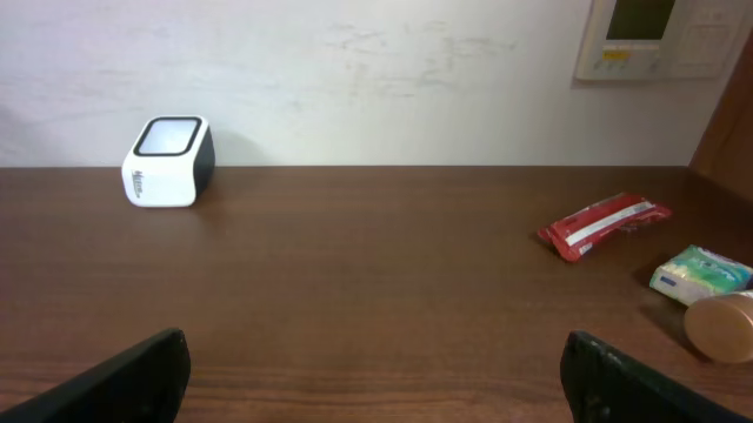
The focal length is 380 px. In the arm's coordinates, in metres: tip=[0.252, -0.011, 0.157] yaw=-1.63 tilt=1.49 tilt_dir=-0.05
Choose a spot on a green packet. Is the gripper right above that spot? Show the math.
Green packet: at (699, 275)
Where the gripper would land: below the picture
Error right in the picture ≈ 0.291 m
Error up in the picture ≈ 0.206 m
Picture right, in the arm's axes = (cos(yaw), sin(yaw)) = (cos(-1.63), sin(-1.63)) = (-0.059, -0.998)
Picture up, in the arm's axes = (-sin(yaw), cos(yaw)) = (0.998, -0.059)
Move = error right × picture right + error up × picture up = 0.291 × (-0.059, -0.998) + 0.206 × (0.998, -0.059) = (0.188, -0.303) m
Target = tip + move = (0.252, -0.011) + (0.188, -0.303) = (0.440, -0.314) m
Length of the move = √(0.188² + (-0.303)²) = 0.357 m
Lined up (within 0.02 m)? 0.357 ≥ 0.02, so no
